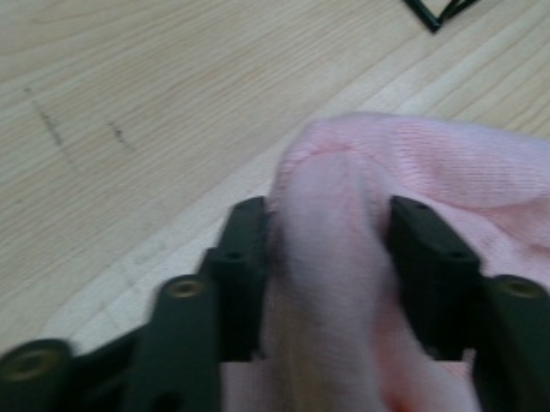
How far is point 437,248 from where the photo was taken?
0.074 meters

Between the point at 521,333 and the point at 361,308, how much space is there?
4.3cm

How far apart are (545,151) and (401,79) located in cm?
6.8

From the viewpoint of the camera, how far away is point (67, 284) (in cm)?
14.1

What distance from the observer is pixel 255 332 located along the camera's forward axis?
76 mm

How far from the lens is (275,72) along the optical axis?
159 millimetres

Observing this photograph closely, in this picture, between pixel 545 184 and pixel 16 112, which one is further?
pixel 16 112

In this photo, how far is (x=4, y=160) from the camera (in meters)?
0.150

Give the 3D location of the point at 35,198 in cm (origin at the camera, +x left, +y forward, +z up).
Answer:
(9.3, 14.7, 0.3)

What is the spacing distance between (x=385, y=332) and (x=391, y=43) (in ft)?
0.416

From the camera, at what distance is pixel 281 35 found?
6.39 inches

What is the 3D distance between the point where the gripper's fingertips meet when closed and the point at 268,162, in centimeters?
4.9

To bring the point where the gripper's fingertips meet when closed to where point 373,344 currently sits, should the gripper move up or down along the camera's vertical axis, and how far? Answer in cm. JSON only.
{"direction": "down", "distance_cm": 2.8}

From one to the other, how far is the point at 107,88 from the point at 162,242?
69 mm

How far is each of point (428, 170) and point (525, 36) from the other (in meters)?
0.104

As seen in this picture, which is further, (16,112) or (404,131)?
(16,112)

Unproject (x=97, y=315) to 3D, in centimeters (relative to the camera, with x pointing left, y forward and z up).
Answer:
(6.6, 14.0, -4.0)

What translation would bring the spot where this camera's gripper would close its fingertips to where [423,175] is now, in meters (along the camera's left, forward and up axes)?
(-0.034, 0.006, 0.017)

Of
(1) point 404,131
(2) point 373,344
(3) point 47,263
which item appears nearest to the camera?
(2) point 373,344

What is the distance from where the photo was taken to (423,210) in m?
0.091

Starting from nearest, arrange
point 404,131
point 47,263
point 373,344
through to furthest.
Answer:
point 373,344, point 404,131, point 47,263

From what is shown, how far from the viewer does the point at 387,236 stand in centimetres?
10.2

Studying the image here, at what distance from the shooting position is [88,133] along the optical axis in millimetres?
152

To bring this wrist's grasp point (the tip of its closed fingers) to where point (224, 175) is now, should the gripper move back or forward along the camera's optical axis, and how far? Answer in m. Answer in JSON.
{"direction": "forward", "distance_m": 0.037}

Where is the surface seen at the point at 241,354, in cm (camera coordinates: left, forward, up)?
(0.7, 7.7, -3.0)

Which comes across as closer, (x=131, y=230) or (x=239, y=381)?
(x=239, y=381)

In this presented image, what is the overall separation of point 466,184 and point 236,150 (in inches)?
3.39
